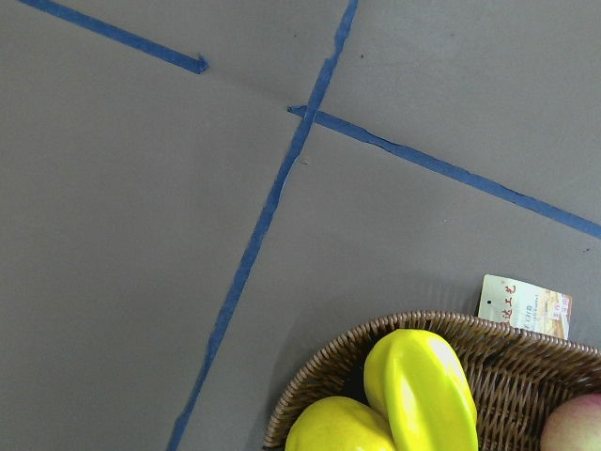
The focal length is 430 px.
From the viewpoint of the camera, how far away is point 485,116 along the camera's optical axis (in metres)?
0.342

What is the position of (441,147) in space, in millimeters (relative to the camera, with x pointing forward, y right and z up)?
(341, 110, 60)

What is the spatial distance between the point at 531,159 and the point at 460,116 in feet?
0.216

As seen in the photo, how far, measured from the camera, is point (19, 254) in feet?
1.091

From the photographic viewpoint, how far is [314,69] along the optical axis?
34.0 cm

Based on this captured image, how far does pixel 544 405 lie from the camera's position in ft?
1.064

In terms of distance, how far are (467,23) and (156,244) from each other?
0.300 meters

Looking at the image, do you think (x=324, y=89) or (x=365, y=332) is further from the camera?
(x=324, y=89)

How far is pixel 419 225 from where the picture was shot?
0.339 m

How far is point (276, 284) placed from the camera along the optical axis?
0.336m

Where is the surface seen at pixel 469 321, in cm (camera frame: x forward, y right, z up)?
(29.1, 11.2, -6.5)

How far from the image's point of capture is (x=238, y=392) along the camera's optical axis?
0.333m

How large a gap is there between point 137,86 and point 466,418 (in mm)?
327

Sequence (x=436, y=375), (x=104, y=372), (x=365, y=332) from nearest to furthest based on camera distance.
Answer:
1. (x=436, y=375)
2. (x=365, y=332)
3. (x=104, y=372)

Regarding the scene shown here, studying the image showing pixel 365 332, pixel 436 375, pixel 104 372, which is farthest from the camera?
pixel 104 372

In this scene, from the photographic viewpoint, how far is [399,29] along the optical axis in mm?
342

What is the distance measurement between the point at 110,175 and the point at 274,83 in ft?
0.478

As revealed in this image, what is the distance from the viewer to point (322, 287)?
1.103ft

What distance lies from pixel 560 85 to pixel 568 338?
20.0 cm

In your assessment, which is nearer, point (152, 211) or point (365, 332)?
point (365, 332)

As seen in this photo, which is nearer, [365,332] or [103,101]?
[365,332]

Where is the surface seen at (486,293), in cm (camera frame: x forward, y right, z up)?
(33.5, 14.3, -5.4)

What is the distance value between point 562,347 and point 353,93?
0.235 m
